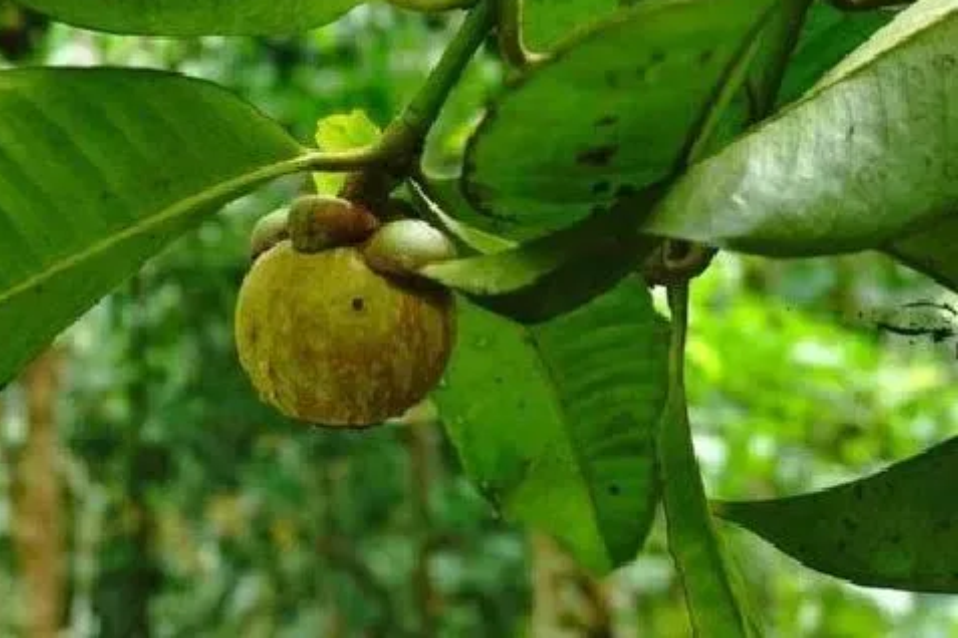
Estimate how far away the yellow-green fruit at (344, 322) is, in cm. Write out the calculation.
Edge pixels: (234, 333), (453, 333)
True size: about 6.4 cm
Size in the image = 453 - 234 = 219 px
Focal length: about 1890 px
Distance = focal length * true size / size in the image = 1890 * 6.4 / 219 = 55.2 cm
